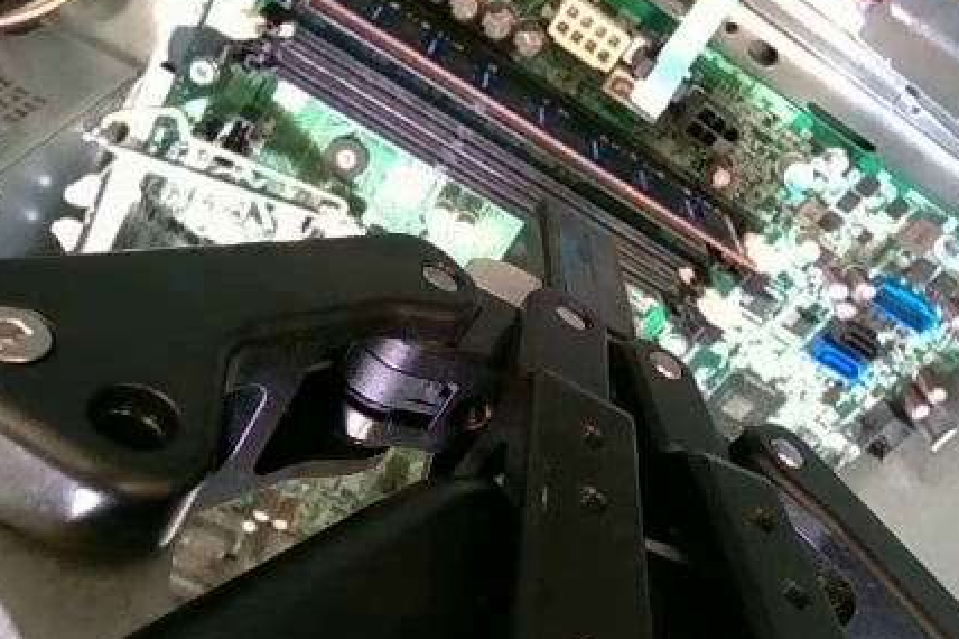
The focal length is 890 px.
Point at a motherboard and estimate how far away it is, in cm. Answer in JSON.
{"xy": [429, 66], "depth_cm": 20.4}
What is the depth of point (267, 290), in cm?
9.2
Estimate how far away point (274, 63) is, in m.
0.23
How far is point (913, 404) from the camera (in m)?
0.28
